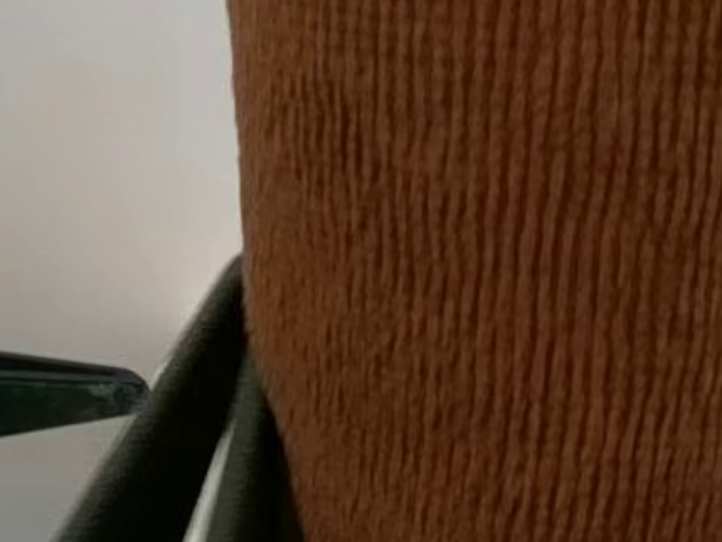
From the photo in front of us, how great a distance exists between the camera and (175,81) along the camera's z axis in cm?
52.5

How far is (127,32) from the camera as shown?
517 millimetres

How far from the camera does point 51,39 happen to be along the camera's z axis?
524mm

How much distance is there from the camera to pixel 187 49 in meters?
0.517

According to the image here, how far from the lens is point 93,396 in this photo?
1.004ft

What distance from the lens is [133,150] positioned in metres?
0.547

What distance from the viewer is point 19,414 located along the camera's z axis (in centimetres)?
31.2

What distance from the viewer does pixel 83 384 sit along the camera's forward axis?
0.306 metres

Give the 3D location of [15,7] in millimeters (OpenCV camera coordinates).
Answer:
(-158, -121, 517)

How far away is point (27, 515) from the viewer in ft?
2.164
